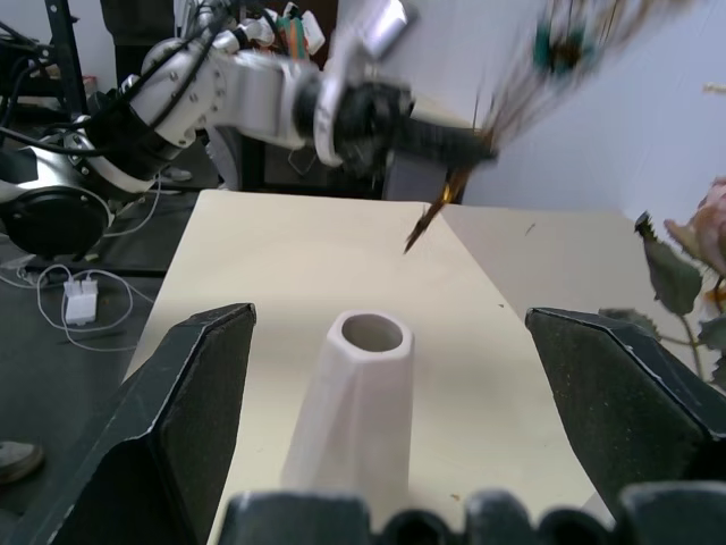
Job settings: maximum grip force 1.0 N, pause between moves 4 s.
The point at (351, 410) is how far from the camera? Measure in centimetres.

Around 22.1 cm.

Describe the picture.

A white faceted vase stands on a pale table between two dark gripper jaws, while a robot arm behind it holds a bunch of dried stems in the air.

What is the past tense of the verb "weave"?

Wove

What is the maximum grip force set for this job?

The maximum grip force is set to 1.0 N.

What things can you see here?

I can see a white vase, a pale table, a robot arm holding dried stems, dark gripper jaws, a pink flower with leaves, and some cables.

Give me the difference in range between the spot at pixel (479, 149) and the spot at pixel (214, 333), the first being farther. Measure in centimetres.

21.0 cm.

Would you say the spot at pixel (167, 343) or the spot at pixel (104, 151) is farther from the camera?

The spot at pixel (104, 151) sits farther back.

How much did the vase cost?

I can't tell what the vase cost from a photo.

